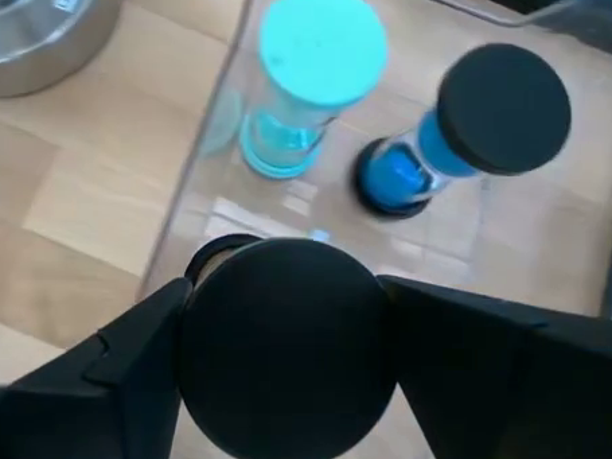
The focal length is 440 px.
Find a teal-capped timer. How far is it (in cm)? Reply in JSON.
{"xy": [322, 51], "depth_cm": 14.6}
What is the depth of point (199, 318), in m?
0.090
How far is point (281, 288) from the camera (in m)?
0.092
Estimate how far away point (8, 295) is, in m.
0.220
